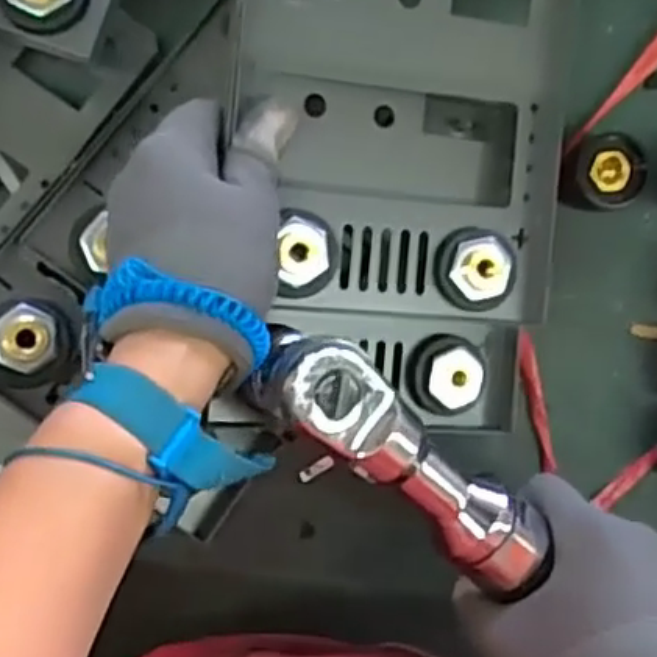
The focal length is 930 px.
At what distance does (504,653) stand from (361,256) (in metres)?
0.17

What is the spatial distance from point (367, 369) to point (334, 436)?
27mm

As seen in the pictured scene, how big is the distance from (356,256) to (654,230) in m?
0.17

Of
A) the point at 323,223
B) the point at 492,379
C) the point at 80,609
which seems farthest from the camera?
the point at 492,379

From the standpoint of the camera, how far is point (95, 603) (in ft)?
1.02

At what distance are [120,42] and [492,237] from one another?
19.5 centimetres

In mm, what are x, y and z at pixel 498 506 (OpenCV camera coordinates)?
(67, 70, 366)

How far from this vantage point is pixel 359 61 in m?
0.41

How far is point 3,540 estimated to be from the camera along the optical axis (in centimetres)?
29.2

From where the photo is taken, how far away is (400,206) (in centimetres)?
41.8

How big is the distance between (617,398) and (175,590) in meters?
0.25

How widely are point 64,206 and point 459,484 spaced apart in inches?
8.24

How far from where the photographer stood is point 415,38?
1.352 feet

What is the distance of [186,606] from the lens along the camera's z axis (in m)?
0.48

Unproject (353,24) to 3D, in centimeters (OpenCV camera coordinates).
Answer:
(1.1, -13.4, 40.4)

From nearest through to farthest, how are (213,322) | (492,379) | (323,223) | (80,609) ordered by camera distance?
(80,609) → (213,322) → (323,223) → (492,379)

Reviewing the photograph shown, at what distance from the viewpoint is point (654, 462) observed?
1.594ft

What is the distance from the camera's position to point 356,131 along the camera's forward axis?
1.371ft

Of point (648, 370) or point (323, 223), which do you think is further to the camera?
point (648, 370)

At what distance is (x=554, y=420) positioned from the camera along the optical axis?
49.0 centimetres

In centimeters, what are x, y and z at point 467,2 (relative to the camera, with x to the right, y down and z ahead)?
(6.3, -14.7, 41.4)

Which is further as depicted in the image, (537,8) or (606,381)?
(606,381)
